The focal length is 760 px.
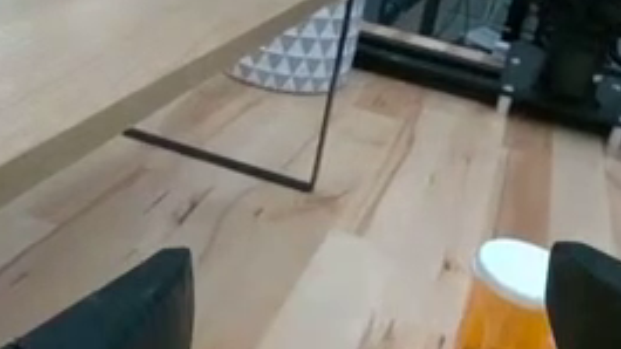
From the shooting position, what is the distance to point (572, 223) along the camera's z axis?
1.781ft

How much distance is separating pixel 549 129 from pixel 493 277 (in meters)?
0.423

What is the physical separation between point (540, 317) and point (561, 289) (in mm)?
227

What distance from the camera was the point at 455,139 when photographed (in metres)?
0.647

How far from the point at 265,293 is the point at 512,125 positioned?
0.389 meters

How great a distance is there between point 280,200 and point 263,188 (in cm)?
1.8

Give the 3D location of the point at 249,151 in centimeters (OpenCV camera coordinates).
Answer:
(-4.4, -1.7, 54.6)

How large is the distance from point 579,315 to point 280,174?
43.0cm

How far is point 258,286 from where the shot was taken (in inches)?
15.75

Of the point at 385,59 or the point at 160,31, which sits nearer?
the point at 160,31

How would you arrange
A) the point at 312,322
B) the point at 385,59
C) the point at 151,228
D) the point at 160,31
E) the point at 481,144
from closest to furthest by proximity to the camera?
the point at 160,31 < the point at 312,322 < the point at 151,228 < the point at 481,144 < the point at 385,59

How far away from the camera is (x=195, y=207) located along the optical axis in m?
0.463

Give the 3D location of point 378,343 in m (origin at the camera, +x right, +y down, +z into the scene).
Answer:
(0.033, 0.083, 0.378)

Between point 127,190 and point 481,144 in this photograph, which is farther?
point 481,144

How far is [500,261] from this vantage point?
336 mm

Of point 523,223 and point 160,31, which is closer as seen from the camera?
point 160,31

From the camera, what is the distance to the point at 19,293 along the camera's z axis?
1.179ft

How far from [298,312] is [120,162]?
0.581 feet

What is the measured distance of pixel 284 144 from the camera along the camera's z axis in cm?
57.0

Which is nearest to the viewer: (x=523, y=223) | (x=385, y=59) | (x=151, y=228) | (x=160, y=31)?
(x=160, y=31)

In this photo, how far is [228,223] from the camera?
45.3cm

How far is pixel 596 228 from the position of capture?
541mm

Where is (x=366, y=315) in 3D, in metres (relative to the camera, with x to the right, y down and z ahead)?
(0.029, 0.073, 0.397)
